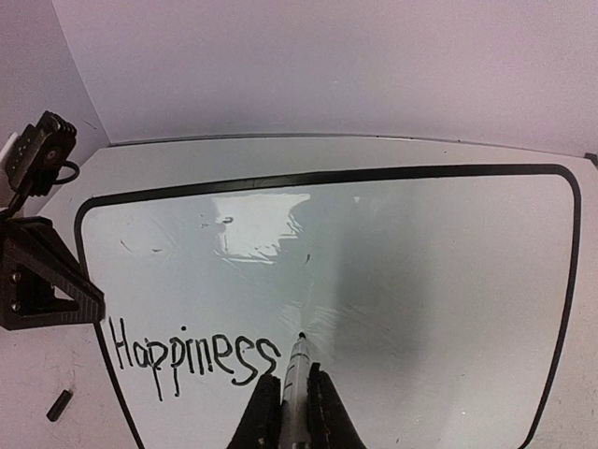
In terms of depth, which comes first from the camera: the whiteboard seen at <420, 281> or the spot at <85, 400>?
=> The whiteboard seen at <420, 281>.
Quick one: depth of the spot at <324, 281>?
=> 6.1 inches.
In this picture, how far from the camera is the spot at <320, 262>?
=> 6.0 inches.
Is the spot at <173, 263> nearer the camera than the spot at <244, 89>, or is it the reverse?
=> The spot at <173, 263>.
